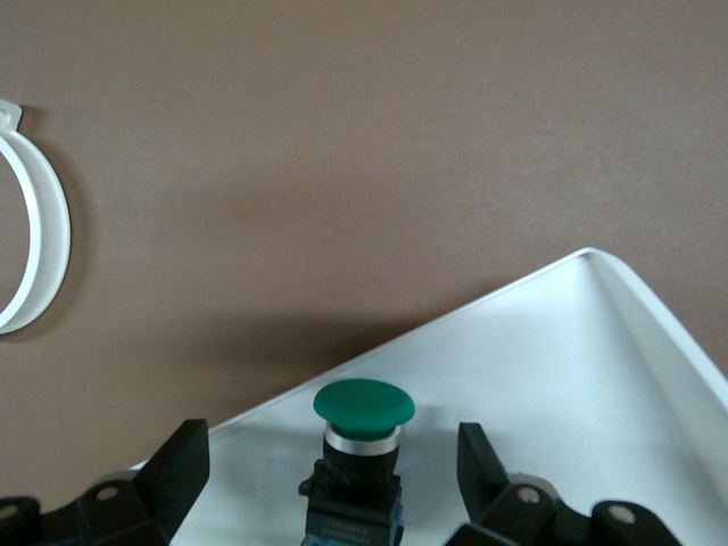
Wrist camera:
Q: The point at x=491, y=190 — depth?
A: 249 millimeters
Q: Straight-line distance, the point at x=570, y=287 to the point at x=502, y=201?
A: 93 millimeters
Q: Compute the norm of the vector from the point at x=448, y=24 to the point at x=305, y=490.
A: 251 millimeters
Q: Compute the depth of the point at x=448, y=24 in camera coordinates.
A: 250 millimeters
Q: How far away from the viewer does the point at x=673, y=446 sit?
A: 161 millimeters
Q: depth of the point at x=305, y=490
A: 169 millimeters
